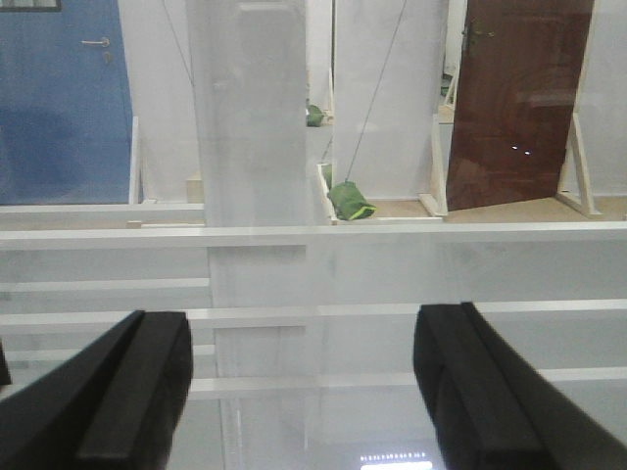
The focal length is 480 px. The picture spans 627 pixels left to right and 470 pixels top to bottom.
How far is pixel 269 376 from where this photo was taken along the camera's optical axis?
420 mm

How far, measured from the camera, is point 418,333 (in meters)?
0.116

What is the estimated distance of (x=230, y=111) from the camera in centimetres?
35.7

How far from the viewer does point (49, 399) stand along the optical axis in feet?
0.266

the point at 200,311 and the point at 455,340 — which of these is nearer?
the point at 455,340

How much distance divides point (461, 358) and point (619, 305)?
37.7cm

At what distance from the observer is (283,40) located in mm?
340

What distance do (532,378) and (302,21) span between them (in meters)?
0.297

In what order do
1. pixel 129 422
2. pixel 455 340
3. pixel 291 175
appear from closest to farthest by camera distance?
pixel 129 422, pixel 455 340, pixel 291 175

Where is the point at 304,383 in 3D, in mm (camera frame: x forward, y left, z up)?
(420, -1, -147)

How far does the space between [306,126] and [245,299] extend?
149 mm

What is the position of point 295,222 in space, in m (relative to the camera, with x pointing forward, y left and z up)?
(0.382, 0.006, -0.007)

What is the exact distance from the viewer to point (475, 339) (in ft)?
0.340

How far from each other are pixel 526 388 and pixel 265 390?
36.0cm

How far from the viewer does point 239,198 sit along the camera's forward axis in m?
0.377

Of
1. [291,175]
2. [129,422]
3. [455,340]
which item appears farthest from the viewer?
[291,175]

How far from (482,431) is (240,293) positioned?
327 mm

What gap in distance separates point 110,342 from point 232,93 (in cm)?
27.6

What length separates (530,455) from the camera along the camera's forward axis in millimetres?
73

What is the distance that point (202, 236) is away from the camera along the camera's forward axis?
0.378 meters

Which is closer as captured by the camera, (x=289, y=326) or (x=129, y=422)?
(x=129, y=422)

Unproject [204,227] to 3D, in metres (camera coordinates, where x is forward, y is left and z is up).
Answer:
(0.380, 0.078, -0.011)
